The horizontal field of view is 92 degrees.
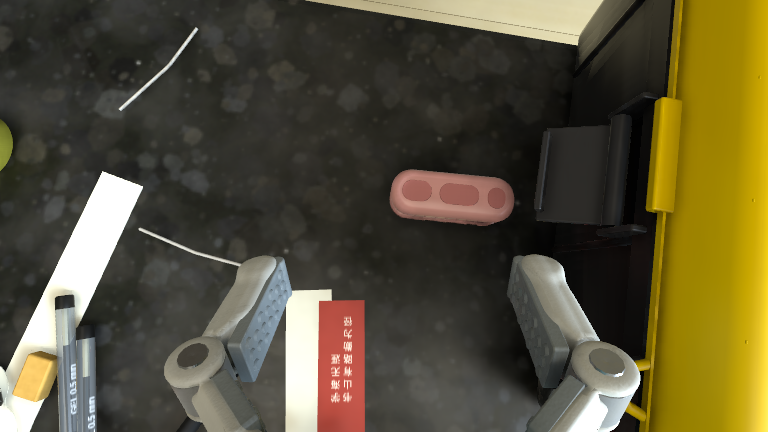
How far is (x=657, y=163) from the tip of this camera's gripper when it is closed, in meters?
0.105

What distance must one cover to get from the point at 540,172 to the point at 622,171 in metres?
0.034

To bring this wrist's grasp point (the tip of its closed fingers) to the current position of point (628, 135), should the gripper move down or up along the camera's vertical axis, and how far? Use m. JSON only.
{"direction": "up", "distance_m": 0.054}

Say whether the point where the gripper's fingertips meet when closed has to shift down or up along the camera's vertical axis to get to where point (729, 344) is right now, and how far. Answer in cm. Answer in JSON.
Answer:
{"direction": "down", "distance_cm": 2.0}

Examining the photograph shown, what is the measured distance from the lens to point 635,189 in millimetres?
162

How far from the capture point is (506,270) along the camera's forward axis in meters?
0.245

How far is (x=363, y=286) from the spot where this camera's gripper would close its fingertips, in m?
0.127

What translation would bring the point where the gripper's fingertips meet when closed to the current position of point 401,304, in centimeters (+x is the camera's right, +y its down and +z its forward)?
(0.7, 3.9, 12.2)

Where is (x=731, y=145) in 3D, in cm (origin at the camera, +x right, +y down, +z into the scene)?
(11.2, -2.3, 12.1)

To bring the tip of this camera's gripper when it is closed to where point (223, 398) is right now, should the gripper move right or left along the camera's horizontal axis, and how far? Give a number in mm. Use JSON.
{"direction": "left", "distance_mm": 37}

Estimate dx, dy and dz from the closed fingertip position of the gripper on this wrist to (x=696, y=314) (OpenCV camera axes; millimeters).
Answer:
(97, 14, 2)

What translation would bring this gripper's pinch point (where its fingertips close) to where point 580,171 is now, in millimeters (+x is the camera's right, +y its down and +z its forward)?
(89, -39, 59)

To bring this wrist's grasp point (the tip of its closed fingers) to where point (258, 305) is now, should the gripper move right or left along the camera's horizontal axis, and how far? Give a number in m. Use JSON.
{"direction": "left", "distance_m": 0.037}

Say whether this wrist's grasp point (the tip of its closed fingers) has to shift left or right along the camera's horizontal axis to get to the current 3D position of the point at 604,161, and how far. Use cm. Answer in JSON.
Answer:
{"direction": "right", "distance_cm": 9.8}

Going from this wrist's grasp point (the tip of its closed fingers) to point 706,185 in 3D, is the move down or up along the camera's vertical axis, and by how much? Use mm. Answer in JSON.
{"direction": "up", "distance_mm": 29}

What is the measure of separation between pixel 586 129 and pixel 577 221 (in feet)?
0.148

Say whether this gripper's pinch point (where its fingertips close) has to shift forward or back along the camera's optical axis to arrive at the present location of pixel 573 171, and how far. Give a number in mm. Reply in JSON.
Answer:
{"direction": "forward", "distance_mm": 60}

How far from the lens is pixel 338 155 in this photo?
0.828 ft

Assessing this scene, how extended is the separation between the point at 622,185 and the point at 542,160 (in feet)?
0.118

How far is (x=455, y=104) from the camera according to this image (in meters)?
0.259
